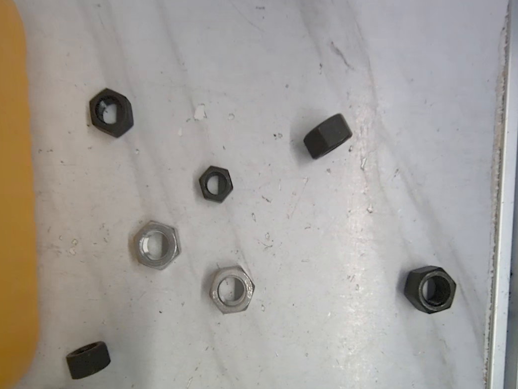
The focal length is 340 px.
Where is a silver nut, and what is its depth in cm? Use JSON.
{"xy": [154, 259], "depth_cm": 19.0}
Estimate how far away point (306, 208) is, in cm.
19.8
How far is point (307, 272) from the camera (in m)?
0.200
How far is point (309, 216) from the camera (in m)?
0.199
